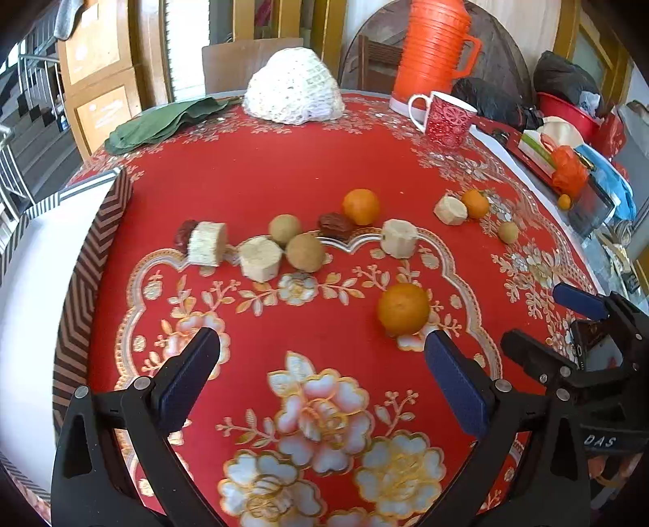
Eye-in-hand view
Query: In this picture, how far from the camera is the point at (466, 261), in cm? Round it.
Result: approximately 20 cm
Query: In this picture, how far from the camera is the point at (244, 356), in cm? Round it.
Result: approximately 14 cm
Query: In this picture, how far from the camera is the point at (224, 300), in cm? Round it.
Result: approximately 16 cm
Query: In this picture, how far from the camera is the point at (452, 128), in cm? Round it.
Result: approximately 32 cm
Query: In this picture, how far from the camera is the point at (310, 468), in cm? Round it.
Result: approximately 10 cm
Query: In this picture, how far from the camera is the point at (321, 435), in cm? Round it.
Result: approximately 12 cm
